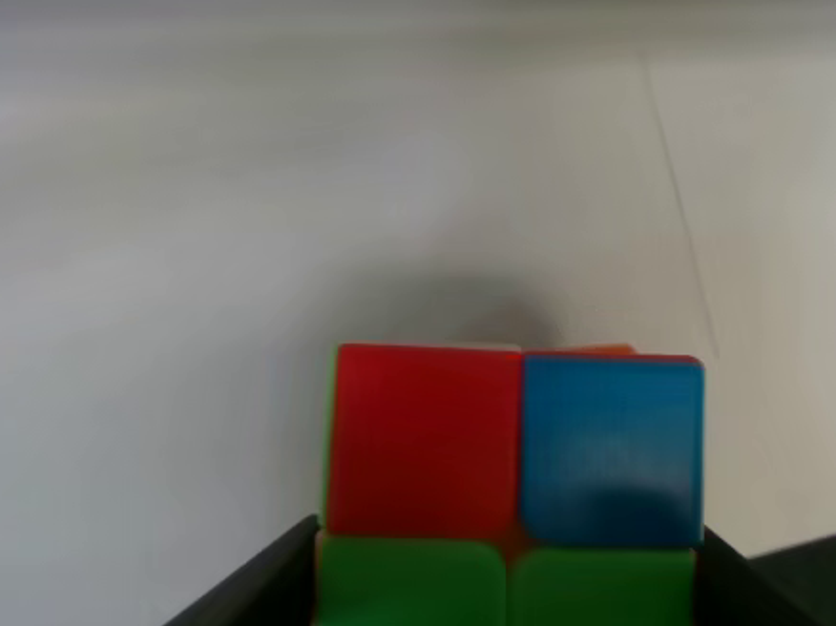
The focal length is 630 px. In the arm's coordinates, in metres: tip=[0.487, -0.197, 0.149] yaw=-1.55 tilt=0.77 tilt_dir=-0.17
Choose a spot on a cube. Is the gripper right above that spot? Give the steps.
Cube: pixel (508, 447)
Going straight down, the gripper lands at: (504, 529)
Gap right in the image ~ -0.002 m
Gap up in the image ~ 0.012 m
Image right, in the arm's axes = (cos(yaw), sin(yaw)) = (cos(-1.55), sin(-1.55)) = (0.021, -1.000)
Image up, in the arm's axes = (-sin(yaw), cos(yaw)) = (1.000, 0.021)
Move = gap right * image right + gap up * image up = -0.002 * (0.021, -1.000) + 0.012 * (1.000, 0.021) = (0.012, 0.002) m
Goal = tip + move = (0.487, -0.197) + (0.012, 0.002) = (0.499, -0.195) m
Length of the move = sqrt(0.012**2 + 0.002**2) = 0.012 m
Lined up (within 0.02 m)? 0.012 < 0.02, so yes
